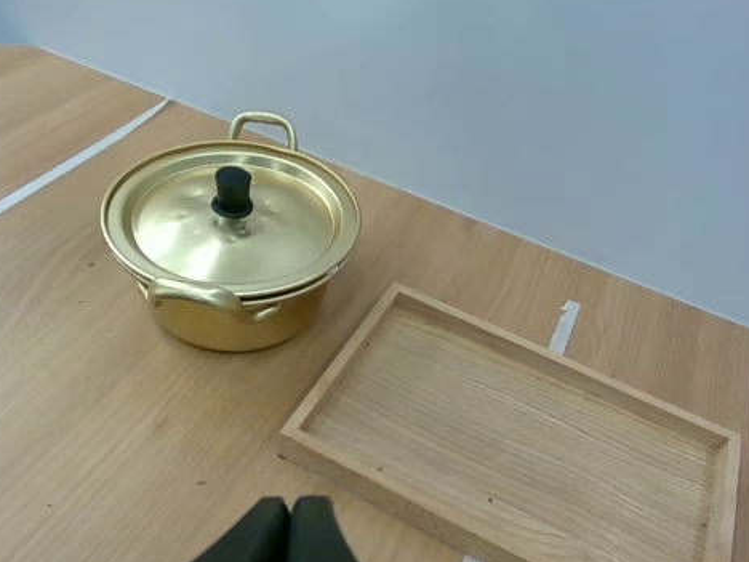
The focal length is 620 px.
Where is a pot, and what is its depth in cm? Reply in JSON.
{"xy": [234, 229], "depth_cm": 40.0}
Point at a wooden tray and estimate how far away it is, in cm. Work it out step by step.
Location: (586, 487)
Opposite edges: (337, 357), (730, 561)
Size in the image = √((730 − 337)² + (561 − 357)²) = 443 px
Real size ≈ 26.1 cm
Distance from the camera = focal length × real size / size in the image = 620 × 26.1 / 443 = 36.5 cm
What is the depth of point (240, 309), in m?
0.356
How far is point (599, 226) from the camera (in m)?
0.522
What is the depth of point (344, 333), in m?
0.457
